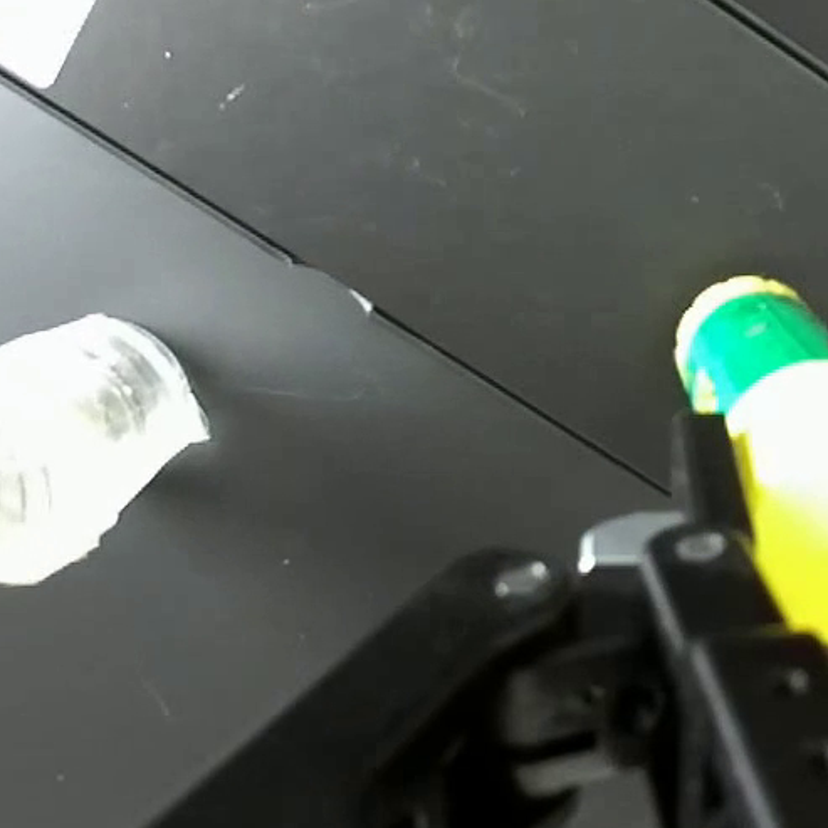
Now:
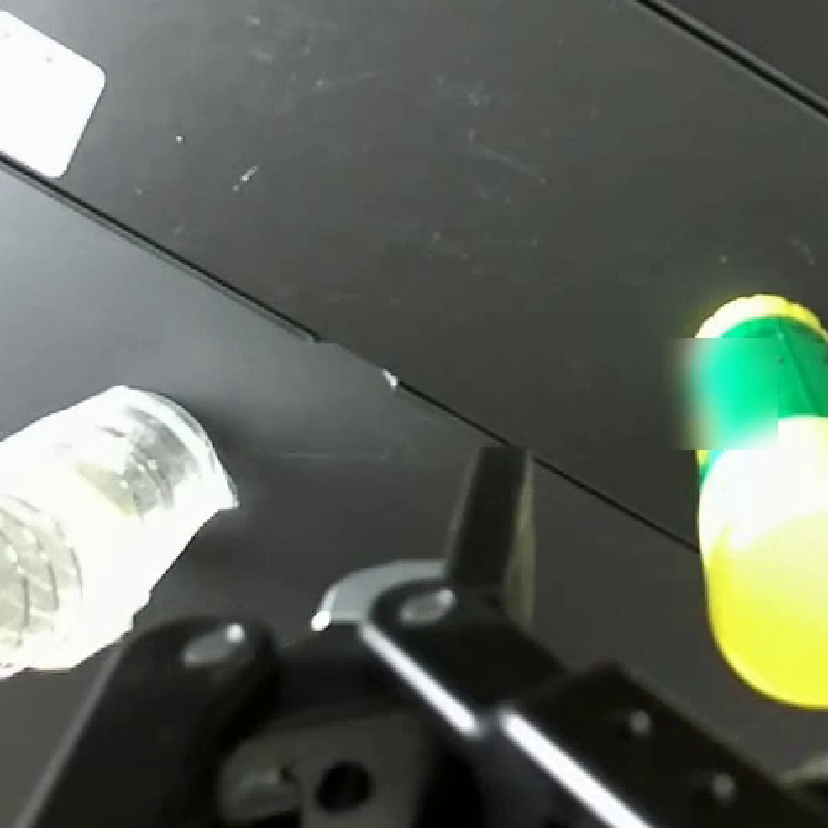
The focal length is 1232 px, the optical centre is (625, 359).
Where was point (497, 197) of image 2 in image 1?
[478, 127]
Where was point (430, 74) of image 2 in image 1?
[418, 3]
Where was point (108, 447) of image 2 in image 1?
[84, 369]
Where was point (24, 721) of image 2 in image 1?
out of view
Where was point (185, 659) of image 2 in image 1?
on the gripper
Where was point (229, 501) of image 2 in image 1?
[200, 434]
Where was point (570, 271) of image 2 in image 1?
[545, 204]
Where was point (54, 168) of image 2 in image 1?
[44, 79]
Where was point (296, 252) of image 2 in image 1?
[278, 173]
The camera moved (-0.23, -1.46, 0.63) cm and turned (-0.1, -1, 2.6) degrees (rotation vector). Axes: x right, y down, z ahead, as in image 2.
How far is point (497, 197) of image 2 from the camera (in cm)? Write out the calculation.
Same point in image 1: (478, 127)
Lens distortion: small
With the camera's turn undone = (478, 127) rotated by (0.1, 1, -2.6) degrees = (489, 132)
Shift in y = 132 − 197 = -65 px
Pixels from centre = 132 − 359 = -227 px
Depth = (focal length × move down − pixels from centre × move ahead) ÷ shift = (1232 × (-1.46) − (-227) × 0.63) ÷ (-65) = (-1798.72 − (-143.01)) ÷ (-65) = -1655.71 ÷ (-65) = 25.5 cm
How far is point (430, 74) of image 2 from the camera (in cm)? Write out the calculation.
Same point in image 1: (418, 3)
Lens distortion: small
With the camera's turn undone = (418, 3) rotated by (0.1, 1, -2.6) degrees = (424, 11)
Shift in y = 11 − 74 = -63 px
Pixels from centre = 11 − 359 = -348 px
Depth = (focal length × move down − pixels from centre × move ahead) ÷ shift = (1232 × (-1.46) − (-348) × 0.63) ÷ (-63) = (-1798.72 − (-219.24)) ÷ (-63) = -1579.48 ÷ (-63) = 25.1 cm
